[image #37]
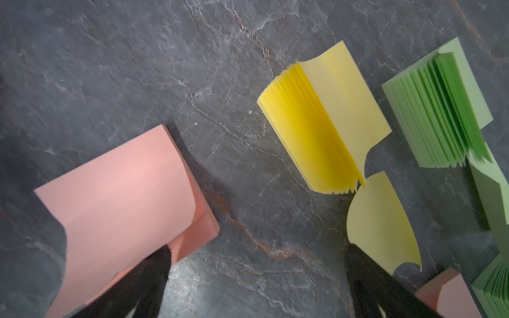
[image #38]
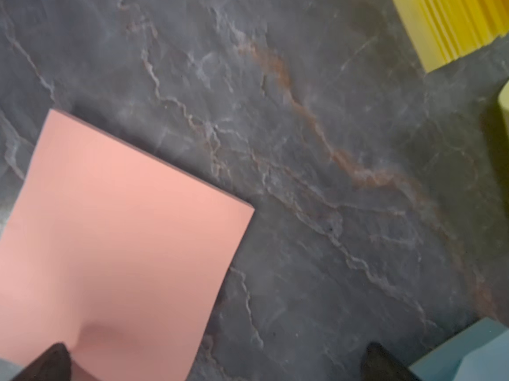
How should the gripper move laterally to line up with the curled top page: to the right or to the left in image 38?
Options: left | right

left

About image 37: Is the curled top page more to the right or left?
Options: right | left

right

